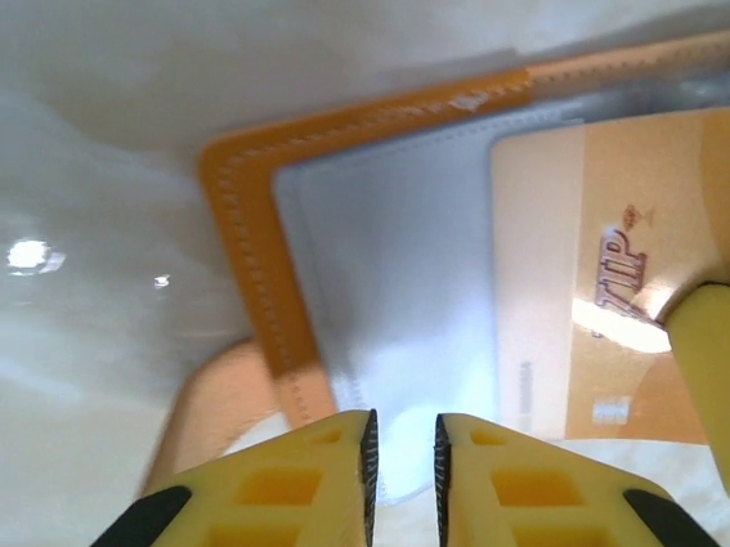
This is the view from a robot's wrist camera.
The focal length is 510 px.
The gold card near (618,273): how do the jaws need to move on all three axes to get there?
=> right by 44 millimeters, up by 21 millimeters and forward by 24 millimeters
